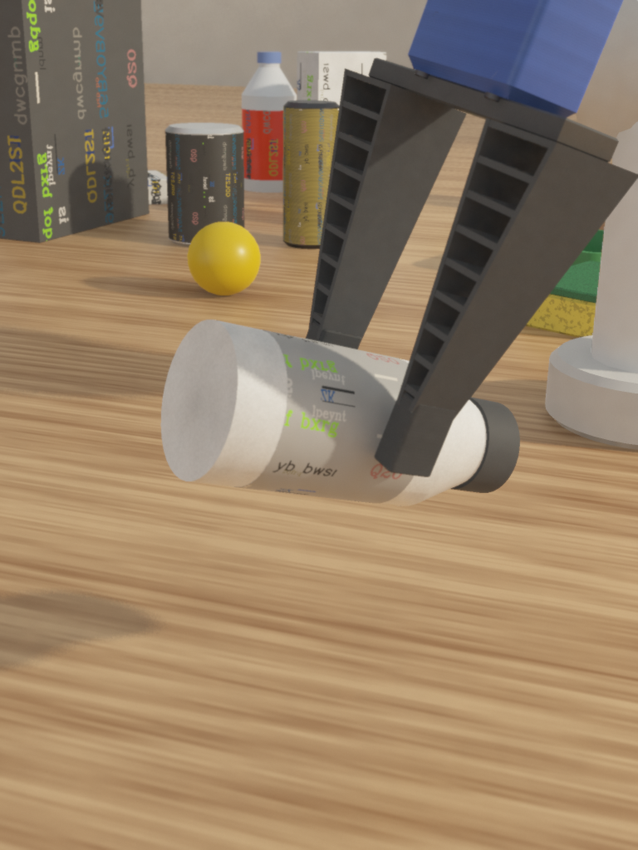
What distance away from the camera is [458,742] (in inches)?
12.48

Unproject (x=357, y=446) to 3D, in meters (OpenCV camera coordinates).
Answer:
(0.011, 0.006, 0.292)

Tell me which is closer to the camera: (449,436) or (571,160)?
(571,160)

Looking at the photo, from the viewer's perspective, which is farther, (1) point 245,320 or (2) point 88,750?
(1) point 245,320

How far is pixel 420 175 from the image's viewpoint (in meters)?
0.32

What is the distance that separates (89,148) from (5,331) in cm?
40.4

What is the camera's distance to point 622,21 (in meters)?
0.50

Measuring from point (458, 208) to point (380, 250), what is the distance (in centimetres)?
5.5

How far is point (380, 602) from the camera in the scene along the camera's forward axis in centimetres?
39.4

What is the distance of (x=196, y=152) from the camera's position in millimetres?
979

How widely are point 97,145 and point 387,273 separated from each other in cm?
83.1

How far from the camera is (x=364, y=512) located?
18.36 inches

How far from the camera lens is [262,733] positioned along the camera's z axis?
1.048ft

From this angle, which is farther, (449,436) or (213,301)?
(213,301)

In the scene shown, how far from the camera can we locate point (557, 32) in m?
0.26

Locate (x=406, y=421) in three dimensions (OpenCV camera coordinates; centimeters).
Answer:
(2.3, -0.1, 28.5)

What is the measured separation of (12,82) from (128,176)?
0.19m
